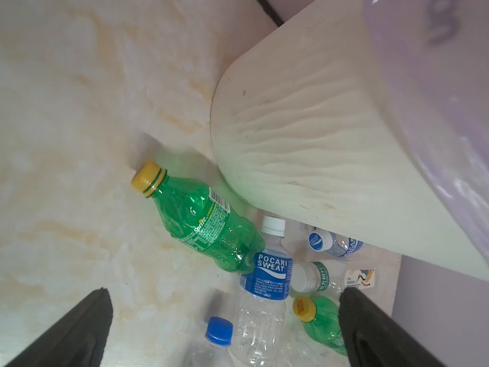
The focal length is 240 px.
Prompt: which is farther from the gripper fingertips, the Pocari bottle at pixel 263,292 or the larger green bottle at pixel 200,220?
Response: Pocari bottle

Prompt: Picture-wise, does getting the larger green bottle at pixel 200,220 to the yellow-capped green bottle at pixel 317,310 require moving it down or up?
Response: down

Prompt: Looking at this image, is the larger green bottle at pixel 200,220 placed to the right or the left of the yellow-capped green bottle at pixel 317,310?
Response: left

